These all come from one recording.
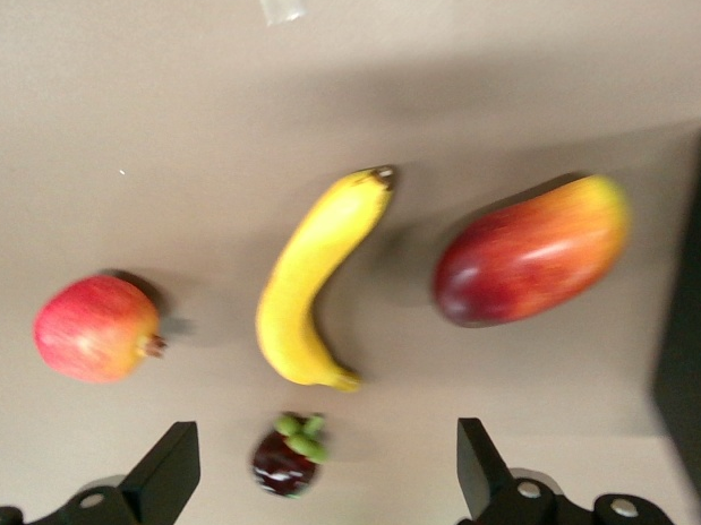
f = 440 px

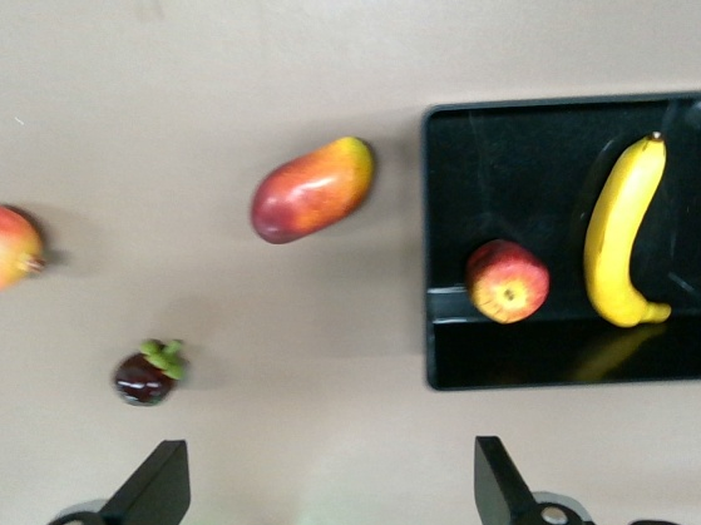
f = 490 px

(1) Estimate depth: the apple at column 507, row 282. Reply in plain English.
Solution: Depth: 420 mm.
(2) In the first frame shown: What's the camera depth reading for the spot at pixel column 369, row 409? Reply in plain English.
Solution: I'd estimate 385 mm.
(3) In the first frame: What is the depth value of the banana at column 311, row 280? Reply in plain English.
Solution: Roughly 284 mm from the viewpoint.
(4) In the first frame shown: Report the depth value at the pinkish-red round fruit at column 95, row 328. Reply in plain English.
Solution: Around 303 mm.
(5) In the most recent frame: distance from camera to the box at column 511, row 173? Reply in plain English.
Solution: Maybe 444 mm.
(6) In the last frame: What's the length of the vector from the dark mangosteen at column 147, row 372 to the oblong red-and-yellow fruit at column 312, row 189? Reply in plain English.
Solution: That's roughly 266 mm.
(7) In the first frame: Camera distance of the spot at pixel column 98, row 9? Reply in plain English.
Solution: Approximately 256 mm.
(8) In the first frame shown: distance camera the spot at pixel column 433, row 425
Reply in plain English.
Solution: Around 384 mm.
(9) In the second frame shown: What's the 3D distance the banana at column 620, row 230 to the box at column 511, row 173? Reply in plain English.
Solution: Close to 109 mm.
